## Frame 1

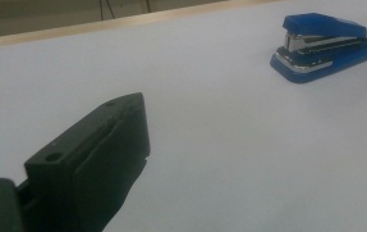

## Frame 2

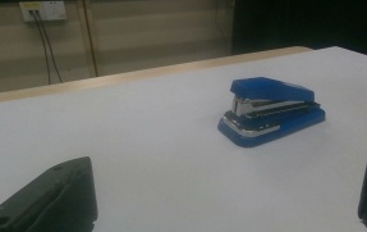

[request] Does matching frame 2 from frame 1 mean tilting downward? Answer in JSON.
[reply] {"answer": "no"}
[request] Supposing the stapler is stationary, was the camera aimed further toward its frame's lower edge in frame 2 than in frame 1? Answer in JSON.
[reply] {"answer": "no"}
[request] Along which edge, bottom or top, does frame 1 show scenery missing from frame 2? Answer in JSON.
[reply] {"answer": "bottom"}
